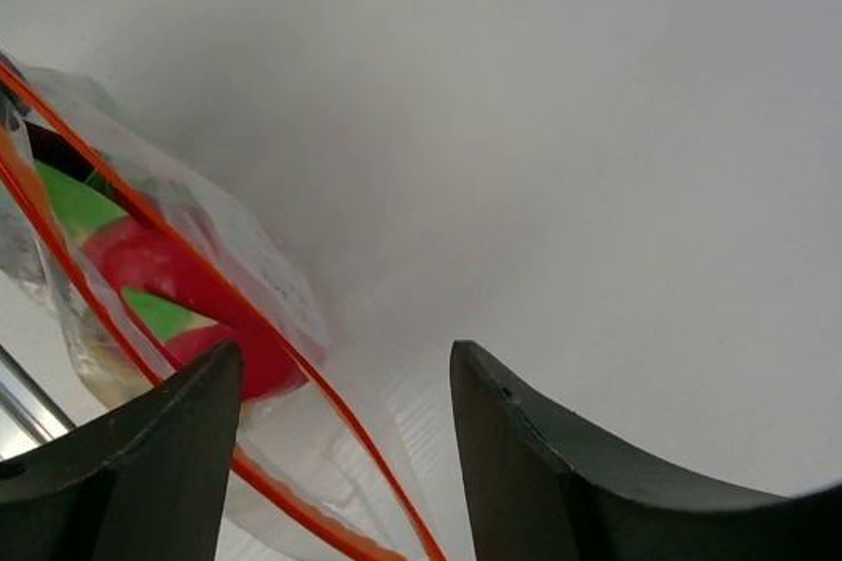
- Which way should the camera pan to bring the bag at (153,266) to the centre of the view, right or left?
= left
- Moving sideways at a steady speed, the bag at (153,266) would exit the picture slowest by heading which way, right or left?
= right
